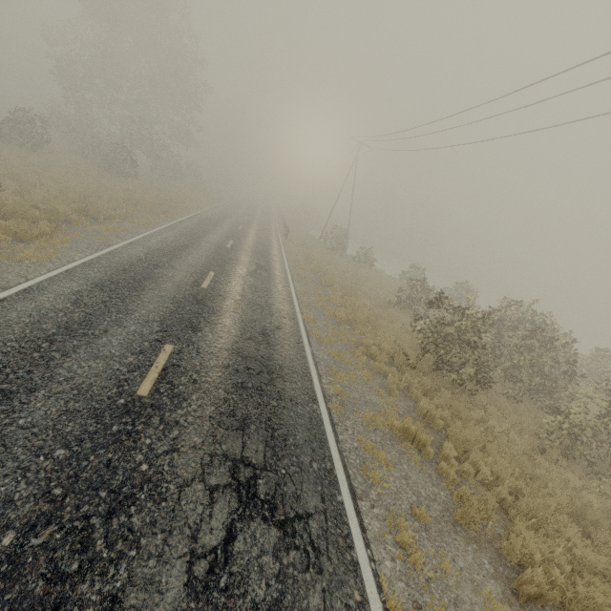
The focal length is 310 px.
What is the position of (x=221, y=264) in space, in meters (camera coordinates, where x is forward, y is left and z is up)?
(13.77, 3.81, 1.83)

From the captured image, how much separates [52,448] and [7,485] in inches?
22.1

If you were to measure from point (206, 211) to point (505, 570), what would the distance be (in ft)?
93.0

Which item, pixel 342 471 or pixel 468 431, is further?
pixel 468 431

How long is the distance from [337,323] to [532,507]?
326 inches

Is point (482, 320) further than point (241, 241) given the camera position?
No

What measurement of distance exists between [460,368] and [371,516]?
23.6 feet

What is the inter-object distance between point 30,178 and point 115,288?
12618 millimetres

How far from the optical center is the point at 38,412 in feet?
14.2

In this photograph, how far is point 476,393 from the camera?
1014 cm

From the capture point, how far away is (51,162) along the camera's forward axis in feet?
73.8

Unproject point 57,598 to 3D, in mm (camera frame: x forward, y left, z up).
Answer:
(2762, 2240, -2645)

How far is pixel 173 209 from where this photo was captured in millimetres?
23094

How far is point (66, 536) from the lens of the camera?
3.18 meters

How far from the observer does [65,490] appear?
3.55 meters

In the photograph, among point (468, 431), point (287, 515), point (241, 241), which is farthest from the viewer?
point (241, 241)

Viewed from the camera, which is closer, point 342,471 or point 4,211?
point 342,471

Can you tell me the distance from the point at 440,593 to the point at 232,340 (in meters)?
6.22

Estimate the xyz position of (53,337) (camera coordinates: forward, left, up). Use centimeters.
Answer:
(584, 481, -61)

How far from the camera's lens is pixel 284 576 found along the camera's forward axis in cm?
361

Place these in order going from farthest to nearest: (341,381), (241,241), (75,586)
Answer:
1. (241,241)
2. (341,381)
3. (75,586)

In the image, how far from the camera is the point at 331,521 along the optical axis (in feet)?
14.7

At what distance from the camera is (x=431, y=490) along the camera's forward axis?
6.06 m
